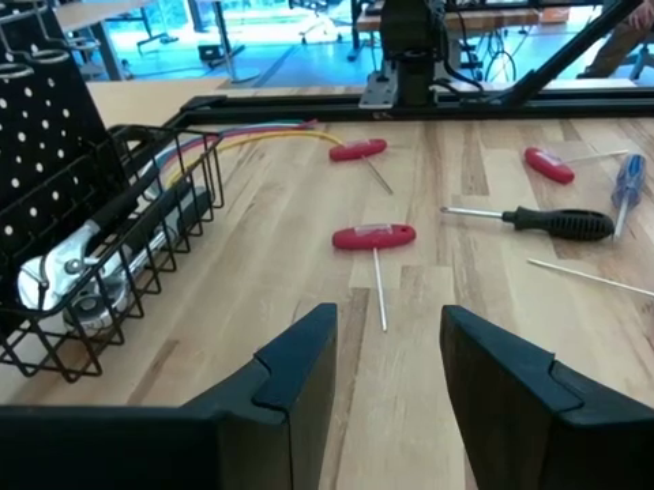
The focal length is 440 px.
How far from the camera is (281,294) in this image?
37.3 cm

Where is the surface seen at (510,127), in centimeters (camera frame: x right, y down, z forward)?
(25.5, -16.4, 60.1)

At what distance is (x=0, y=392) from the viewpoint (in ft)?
1.051

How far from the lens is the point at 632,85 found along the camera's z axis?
2.100 feet

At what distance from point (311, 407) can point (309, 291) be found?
0.982 feet

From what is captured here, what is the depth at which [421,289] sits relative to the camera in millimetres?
359

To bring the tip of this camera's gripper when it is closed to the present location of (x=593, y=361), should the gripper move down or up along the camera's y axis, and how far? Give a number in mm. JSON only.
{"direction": "down", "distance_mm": 58}

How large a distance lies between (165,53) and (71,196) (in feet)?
14.079

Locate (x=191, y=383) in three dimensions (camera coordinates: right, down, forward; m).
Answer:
(-0.093, 0.096, 0.308)

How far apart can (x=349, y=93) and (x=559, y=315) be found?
20.21 inches

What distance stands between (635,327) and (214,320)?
12.41 inches

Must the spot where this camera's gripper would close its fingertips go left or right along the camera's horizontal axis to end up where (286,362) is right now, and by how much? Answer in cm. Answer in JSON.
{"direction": "left", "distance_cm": 2.3}

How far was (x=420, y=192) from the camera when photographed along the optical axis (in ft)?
1.584

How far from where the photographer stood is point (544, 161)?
48.4 cm

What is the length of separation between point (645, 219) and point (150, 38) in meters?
4.695

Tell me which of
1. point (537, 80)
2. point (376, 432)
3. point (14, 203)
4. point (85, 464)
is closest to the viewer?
point (85, 464)

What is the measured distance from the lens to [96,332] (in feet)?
1.096

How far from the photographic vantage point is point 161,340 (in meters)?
0.344

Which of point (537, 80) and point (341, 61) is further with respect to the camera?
point (341, 61)

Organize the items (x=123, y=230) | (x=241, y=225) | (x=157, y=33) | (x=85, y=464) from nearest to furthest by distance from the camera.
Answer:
(x=85, y=464), (x=123, y=230), (x=241, y=225), (x=157, y=33)

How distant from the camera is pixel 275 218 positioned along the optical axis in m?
0.471

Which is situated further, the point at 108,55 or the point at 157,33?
the point at 157,33

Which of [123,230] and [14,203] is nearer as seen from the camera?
[14,203]

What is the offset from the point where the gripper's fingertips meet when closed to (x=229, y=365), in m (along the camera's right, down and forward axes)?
(-0.085, 0.066, 0.209)

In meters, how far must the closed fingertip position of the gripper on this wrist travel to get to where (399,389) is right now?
0.193

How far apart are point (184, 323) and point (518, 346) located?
1.050ft

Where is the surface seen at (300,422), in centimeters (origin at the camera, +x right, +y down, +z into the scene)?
(-0.4, 2.7, 6.6)
